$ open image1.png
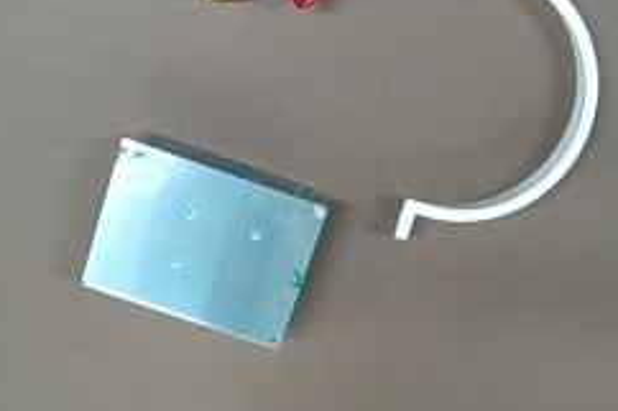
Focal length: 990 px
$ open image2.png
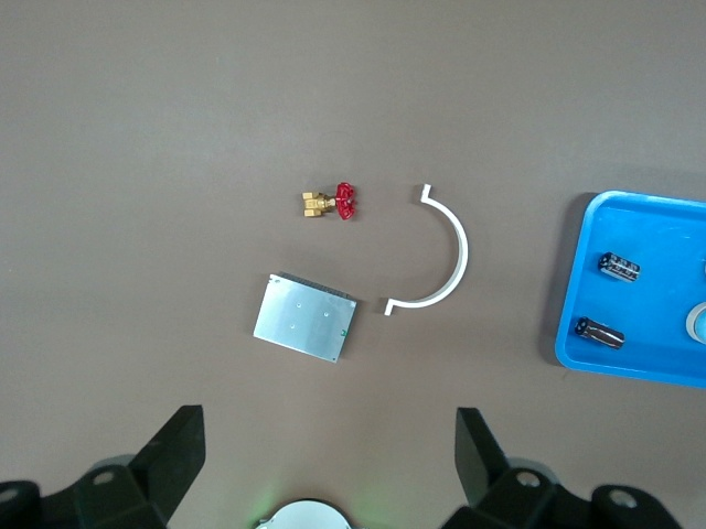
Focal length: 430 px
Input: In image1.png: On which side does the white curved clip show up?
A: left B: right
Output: B
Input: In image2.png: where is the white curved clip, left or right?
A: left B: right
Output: B
